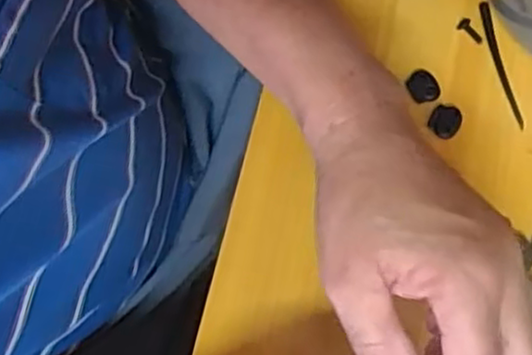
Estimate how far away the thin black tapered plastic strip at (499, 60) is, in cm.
46.7
